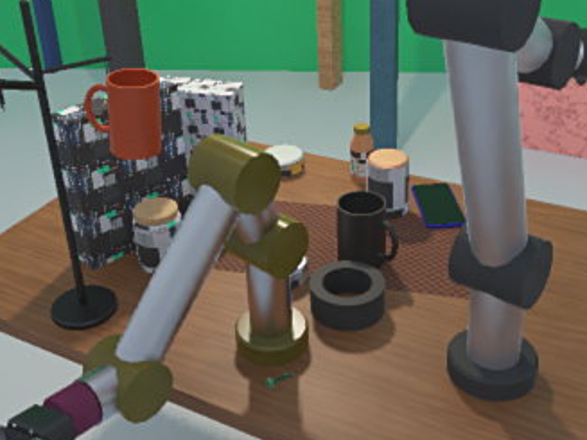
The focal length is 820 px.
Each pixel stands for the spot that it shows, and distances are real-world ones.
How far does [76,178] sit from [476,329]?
0.656 m

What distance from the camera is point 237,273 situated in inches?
53.68

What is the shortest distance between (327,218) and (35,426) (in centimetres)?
71.4

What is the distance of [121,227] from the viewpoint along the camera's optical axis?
1394 millimetres

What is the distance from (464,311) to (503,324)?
20.0 cm

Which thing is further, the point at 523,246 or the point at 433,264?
the point at 433,264

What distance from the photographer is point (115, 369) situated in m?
1.025

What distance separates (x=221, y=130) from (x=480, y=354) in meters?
0.645

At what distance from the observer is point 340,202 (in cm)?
134.8

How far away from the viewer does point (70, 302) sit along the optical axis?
1290mm

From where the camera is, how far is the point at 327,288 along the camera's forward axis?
4.222 feet

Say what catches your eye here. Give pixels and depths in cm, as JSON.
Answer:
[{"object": "mug", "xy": [130, 114], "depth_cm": 109.0}, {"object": "bottle", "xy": [359, 153], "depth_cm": 157.3}, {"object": "can", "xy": [390, 180], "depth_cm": 144.2}]

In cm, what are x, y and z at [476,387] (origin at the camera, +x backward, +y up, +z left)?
(-109.0, -21.5, -23.7)

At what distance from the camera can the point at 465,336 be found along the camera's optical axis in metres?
1.155

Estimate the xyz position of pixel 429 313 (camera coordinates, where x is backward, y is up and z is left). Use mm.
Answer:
(-1257, -140, -205)

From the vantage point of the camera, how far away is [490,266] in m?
1.010
